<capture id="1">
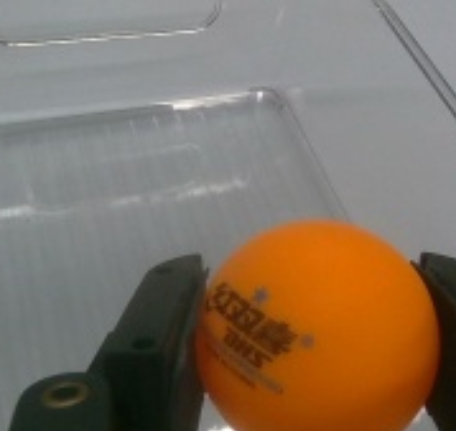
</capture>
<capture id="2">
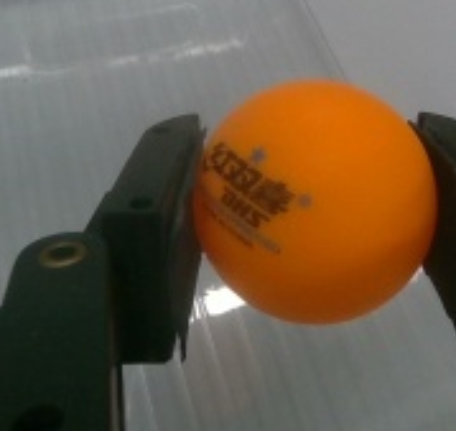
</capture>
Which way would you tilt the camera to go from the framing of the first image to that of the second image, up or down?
down
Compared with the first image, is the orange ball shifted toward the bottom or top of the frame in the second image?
top
